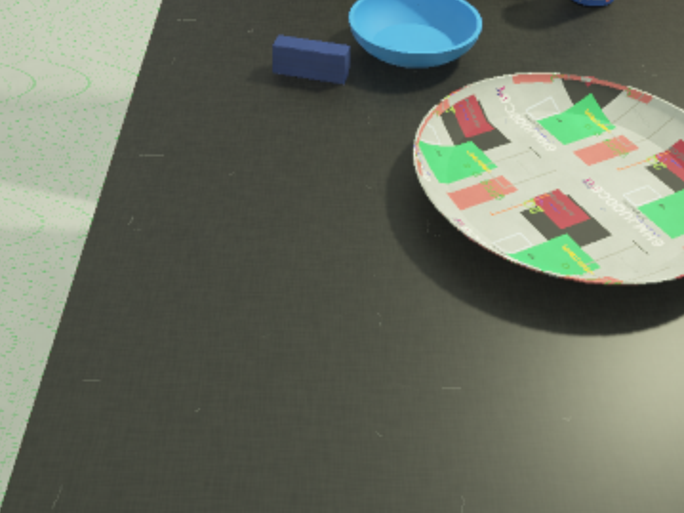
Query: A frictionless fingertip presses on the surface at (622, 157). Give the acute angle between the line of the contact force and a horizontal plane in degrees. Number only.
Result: 90
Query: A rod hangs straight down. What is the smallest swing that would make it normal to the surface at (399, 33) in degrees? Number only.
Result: 1
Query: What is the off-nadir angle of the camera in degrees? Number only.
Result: 44
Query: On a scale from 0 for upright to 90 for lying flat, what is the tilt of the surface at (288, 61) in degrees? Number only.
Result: 0
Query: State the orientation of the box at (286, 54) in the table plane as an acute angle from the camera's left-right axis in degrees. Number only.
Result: 14
